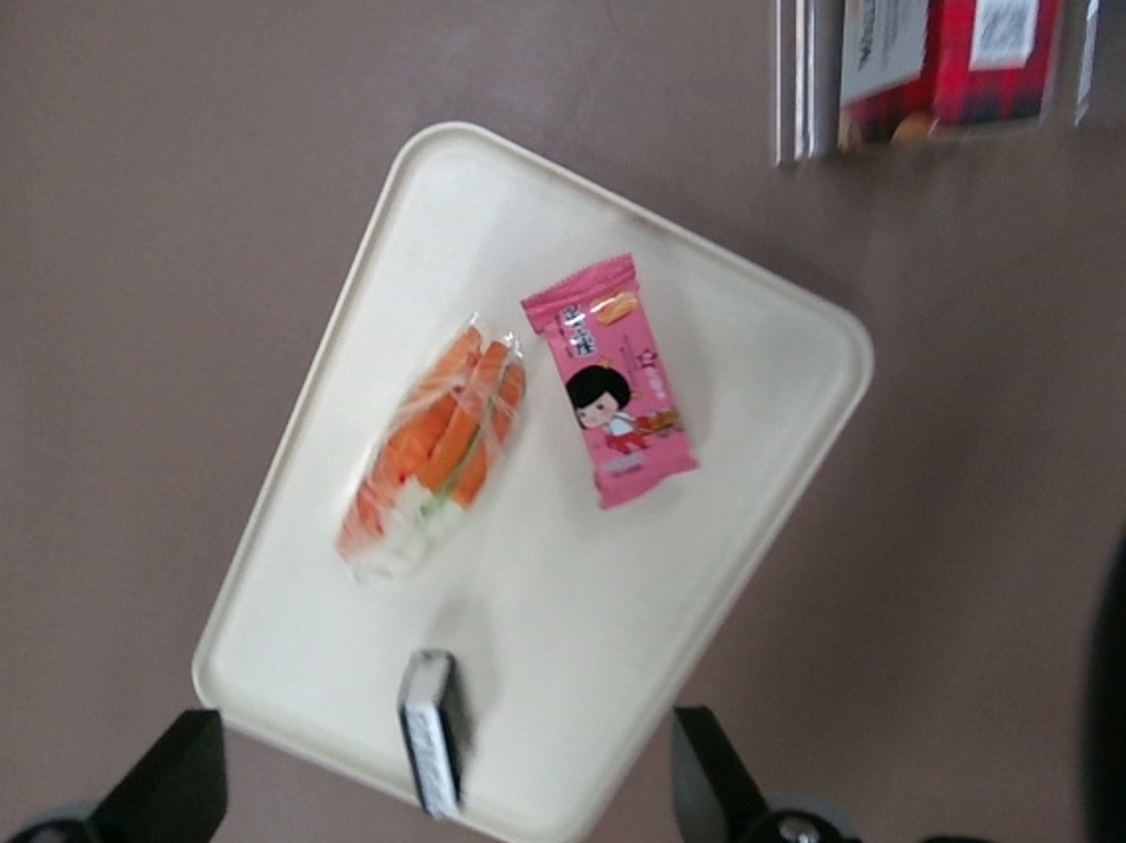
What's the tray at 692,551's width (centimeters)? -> 27.1 cm
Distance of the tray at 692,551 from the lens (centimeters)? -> 43.1 cm
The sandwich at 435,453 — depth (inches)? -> 12.5 in
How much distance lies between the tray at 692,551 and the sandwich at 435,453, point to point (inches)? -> 7.3 in
